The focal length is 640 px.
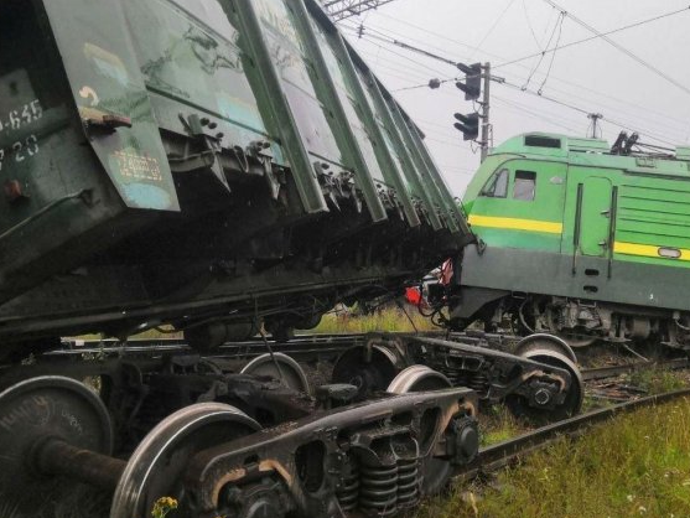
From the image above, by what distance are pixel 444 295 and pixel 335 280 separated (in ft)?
20.3

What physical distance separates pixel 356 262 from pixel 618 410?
2770 mm

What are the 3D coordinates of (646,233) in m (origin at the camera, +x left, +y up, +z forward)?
(-5.00, 0.42, 10.46)

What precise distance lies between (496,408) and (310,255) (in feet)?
7.32

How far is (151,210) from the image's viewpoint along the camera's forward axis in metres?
2.05

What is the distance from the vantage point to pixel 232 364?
483 cm

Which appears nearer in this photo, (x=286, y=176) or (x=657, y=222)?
(x=286, y=176)

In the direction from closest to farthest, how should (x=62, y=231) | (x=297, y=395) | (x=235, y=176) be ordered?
1. (x=62, y=231)
2. (x=235, y=176)
3. (x=297, y=395)

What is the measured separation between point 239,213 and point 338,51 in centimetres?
295

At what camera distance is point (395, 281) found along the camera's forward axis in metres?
8.43

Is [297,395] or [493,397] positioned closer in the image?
[297,395]

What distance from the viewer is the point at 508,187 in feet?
35.7

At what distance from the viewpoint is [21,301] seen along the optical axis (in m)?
2.48

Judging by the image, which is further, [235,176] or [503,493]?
[503,493]

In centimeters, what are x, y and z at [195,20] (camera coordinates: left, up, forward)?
(66, 105, 289)

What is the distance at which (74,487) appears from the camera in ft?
10.3

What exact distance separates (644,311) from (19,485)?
1003 cm

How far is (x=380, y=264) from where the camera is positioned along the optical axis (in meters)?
6.76

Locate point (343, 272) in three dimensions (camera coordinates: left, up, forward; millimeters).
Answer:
(8, -117, 5757)

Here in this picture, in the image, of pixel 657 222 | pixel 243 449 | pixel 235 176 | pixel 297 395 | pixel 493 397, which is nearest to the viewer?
pixel 243 449

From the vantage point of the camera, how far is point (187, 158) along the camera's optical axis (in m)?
2.44

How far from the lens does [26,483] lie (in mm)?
3059

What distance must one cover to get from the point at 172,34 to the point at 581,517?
301 cm
